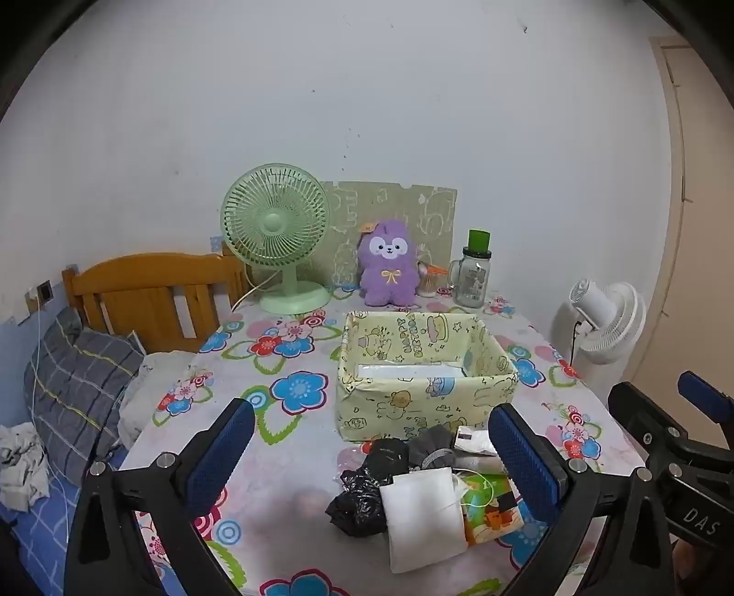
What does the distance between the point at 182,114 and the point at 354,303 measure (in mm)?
760

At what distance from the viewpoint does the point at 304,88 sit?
527 millimetres

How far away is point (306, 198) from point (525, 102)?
702 mm

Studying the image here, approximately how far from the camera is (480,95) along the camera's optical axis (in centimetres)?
54.0

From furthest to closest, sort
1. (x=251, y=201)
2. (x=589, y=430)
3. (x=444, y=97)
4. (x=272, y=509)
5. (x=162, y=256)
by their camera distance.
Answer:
(x=162, y=256) → (x=444, y=97) → (x=251, y=201) → (x=589, y=430) → (x=272, y=509)

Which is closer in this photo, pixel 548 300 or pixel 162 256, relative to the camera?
pixel 162 256

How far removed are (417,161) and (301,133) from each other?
30.7 centimetres

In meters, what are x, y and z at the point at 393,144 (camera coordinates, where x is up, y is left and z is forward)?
(0.447, -0.061, 0.614)

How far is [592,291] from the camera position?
2.080ft

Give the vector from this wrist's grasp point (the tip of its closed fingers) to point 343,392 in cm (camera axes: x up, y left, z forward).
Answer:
(-3.5, 2.5, 13.7)

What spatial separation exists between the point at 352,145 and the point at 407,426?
646 millimetres

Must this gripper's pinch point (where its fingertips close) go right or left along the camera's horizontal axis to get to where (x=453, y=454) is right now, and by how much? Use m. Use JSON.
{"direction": "right", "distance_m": 0.085}

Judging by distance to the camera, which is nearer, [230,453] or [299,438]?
[230,453]

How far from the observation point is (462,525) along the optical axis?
19.1 cm

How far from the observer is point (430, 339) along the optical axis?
16.18 inches

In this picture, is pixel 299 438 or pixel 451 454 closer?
pixel 451 454

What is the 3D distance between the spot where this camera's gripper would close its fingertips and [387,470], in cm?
13.1

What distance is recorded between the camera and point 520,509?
21.6 cm

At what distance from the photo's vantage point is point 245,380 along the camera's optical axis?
0.401 metres

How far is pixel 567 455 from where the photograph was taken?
268 mm

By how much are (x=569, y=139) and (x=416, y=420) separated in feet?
3.059

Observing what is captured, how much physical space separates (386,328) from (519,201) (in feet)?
2.004

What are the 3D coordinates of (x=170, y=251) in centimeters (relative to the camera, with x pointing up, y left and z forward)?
(21.1, 61.1, 69.2)

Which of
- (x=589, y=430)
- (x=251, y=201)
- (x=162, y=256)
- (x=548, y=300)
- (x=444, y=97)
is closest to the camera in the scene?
(x=589, y=430)

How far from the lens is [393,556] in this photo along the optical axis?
17.2cm

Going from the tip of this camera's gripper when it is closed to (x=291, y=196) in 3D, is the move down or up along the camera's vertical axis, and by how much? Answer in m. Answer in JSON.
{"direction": "up", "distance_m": 0.263}

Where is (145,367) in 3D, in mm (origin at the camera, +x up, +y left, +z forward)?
(-128, 610, 583)
